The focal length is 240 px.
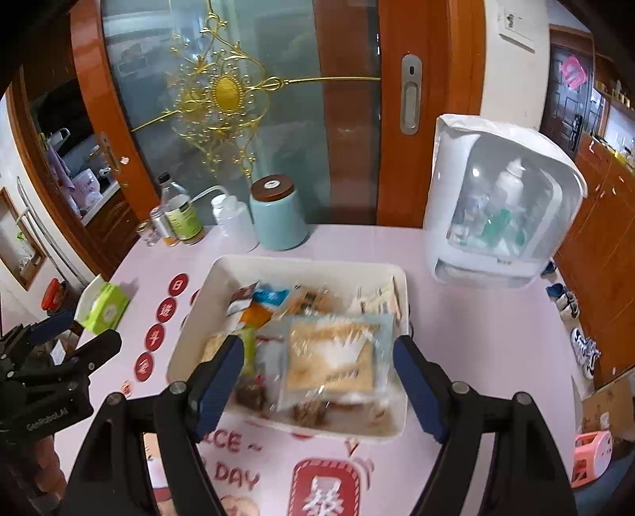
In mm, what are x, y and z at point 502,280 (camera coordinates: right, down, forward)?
(354, 13, 367)

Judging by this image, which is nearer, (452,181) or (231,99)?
(452,181)

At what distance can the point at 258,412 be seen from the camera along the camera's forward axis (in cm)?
28.4

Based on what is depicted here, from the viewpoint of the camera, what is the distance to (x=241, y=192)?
56.1 cm

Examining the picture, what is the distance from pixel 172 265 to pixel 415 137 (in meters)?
0.614

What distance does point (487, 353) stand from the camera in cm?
32.3

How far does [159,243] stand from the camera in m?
0.589

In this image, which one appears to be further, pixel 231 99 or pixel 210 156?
pixel 210 156

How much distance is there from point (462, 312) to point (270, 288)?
1.167ft

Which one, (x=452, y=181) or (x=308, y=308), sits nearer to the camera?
(x=452, y=181)

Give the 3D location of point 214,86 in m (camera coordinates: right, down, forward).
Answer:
(-0.206, -0.373, 0.344)

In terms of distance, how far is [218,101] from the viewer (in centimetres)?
37.1

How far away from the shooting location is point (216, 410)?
0.261 ft

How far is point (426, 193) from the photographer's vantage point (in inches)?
18.56

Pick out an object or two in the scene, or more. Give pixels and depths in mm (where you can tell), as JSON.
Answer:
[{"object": "tan slab", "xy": [333, 357], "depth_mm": 268}, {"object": "white appliance", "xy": [500, 198], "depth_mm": 282}, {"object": "white rectangular bin", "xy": [190, 341], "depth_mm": 321}, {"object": "green tissue pack", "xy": [103, 305]}]

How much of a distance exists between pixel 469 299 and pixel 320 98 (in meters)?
0.473

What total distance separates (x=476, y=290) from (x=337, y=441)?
36.7 centimetres

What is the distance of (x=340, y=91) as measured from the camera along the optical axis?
35.5 centimetres
